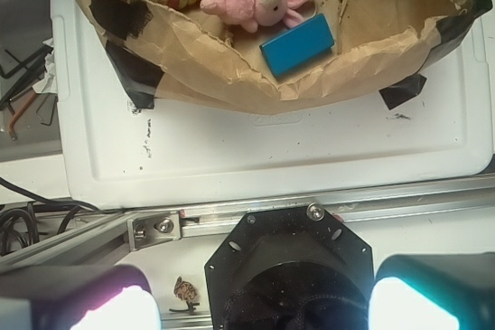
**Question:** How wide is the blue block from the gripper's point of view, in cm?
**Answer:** Width-wise, the blue block comes in at 3.1 cm.

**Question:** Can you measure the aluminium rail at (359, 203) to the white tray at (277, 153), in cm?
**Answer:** The segment joining the aluminium rail and the white tray has a length of 9.7 cm.

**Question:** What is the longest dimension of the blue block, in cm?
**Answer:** Lengthwise, the blue block comes in at around 6.6 cm.

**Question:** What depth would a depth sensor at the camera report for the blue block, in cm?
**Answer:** The distance from the camera to the blue block is 27.1 cm.

